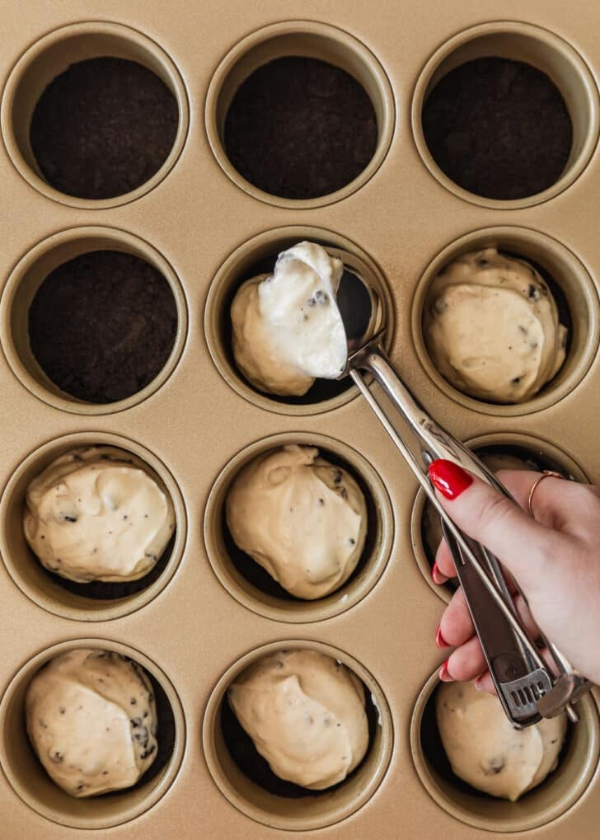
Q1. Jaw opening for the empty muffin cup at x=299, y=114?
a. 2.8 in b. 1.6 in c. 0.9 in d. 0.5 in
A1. a

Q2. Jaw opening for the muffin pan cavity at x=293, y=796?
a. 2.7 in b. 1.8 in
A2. a

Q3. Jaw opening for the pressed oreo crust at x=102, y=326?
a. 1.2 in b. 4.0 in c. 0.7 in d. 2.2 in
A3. d

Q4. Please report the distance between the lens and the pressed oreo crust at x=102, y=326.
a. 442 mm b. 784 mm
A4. a

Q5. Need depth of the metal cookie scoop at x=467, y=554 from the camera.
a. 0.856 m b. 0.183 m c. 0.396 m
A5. c

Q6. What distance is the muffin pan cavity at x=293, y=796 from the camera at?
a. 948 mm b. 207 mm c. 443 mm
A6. c

